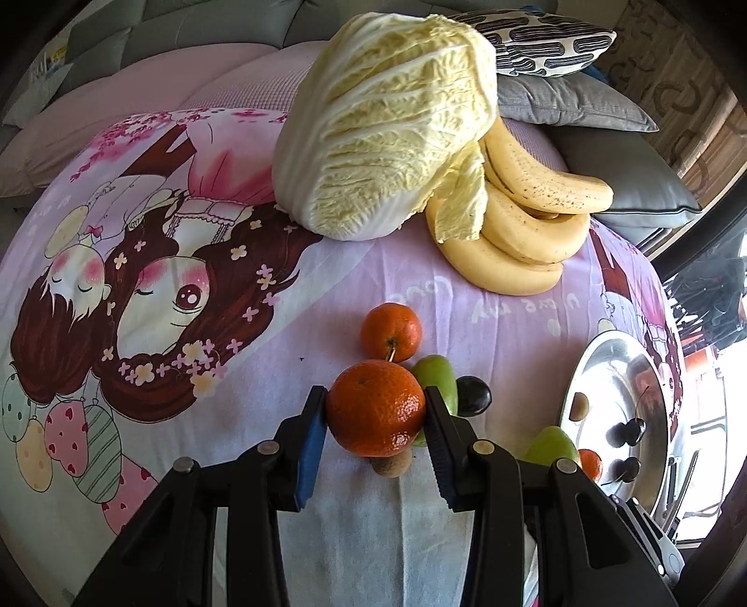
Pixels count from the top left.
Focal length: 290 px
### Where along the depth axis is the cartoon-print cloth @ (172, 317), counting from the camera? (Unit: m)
about 0.165 m

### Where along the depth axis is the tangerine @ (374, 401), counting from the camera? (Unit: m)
about 0.100 m

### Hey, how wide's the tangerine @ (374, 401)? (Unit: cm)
about 3.8 cm

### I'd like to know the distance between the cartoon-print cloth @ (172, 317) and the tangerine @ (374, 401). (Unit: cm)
about 15.8 cm

